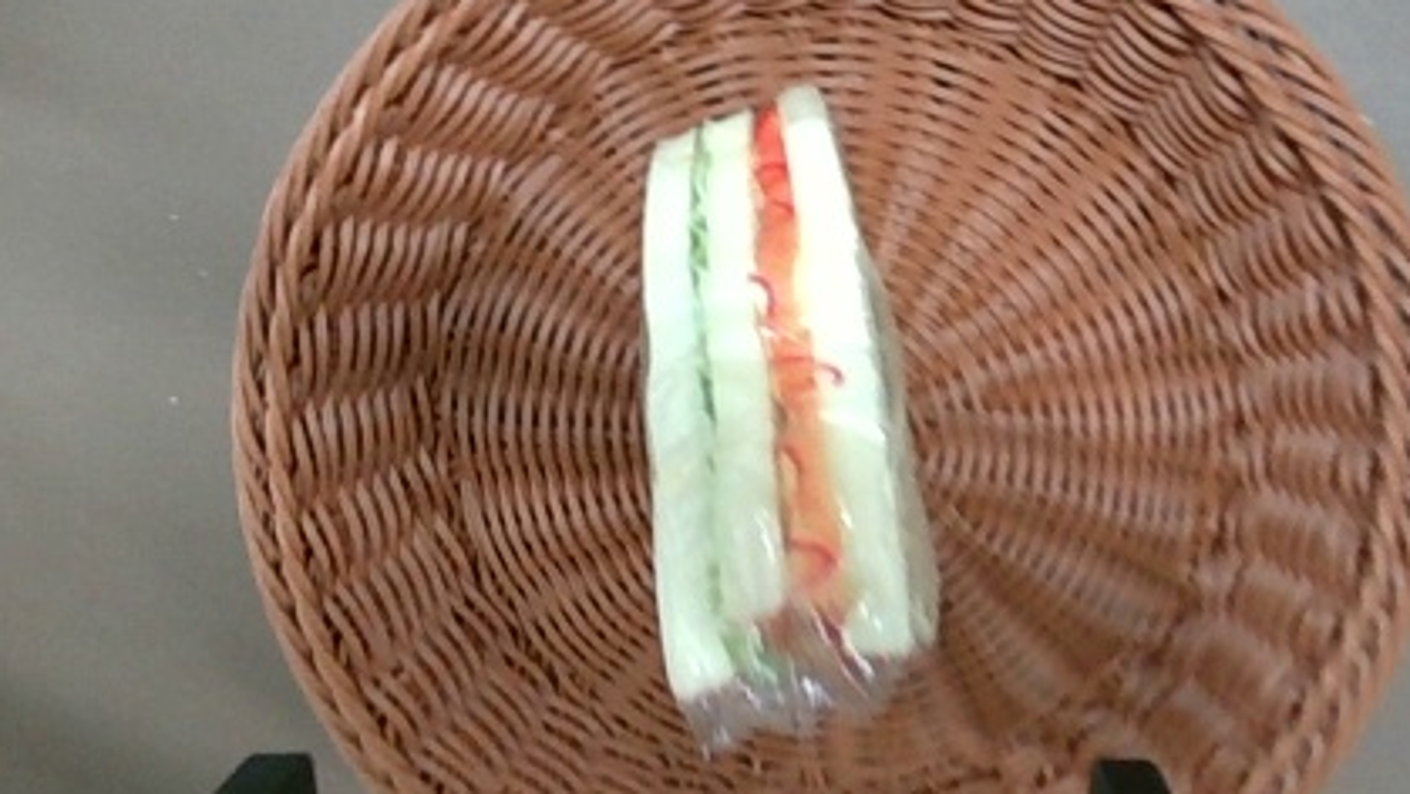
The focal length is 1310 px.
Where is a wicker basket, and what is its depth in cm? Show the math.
Pixel: (1206, 210)
Edges: (317, 712), (1359, 114)
Size in pixels = sqrt((1359 - 317)^2 + (712 - 114)^2) = 1201 px
Actual size: about 29.1 cm
Distance from the camera = focal length * actual size / size in pixels = 1310 * 29.1 / 1201 = 31.7 cm
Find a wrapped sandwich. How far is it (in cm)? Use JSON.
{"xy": [775, 418], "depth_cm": 25.9}
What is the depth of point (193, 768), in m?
0.393
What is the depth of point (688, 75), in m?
0.346
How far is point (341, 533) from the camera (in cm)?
33.9
